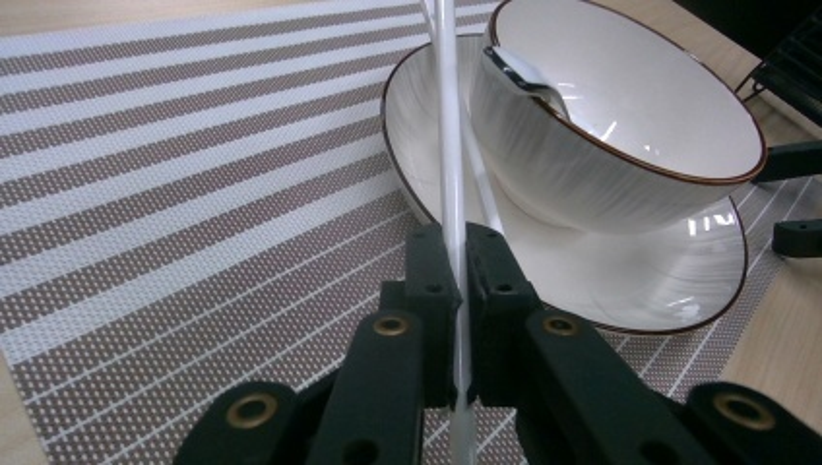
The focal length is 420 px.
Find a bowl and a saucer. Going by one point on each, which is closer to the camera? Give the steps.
Bowl: at (615, 169), depth ≈ 13.0 cm
Saucer: at (648, 283), depth ≈ 19.1 cm
Compare the depths: 13.0 < 19.1
Answer: bowl
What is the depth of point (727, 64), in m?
0.416
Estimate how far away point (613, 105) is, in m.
0.206
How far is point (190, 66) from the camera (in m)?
0.204
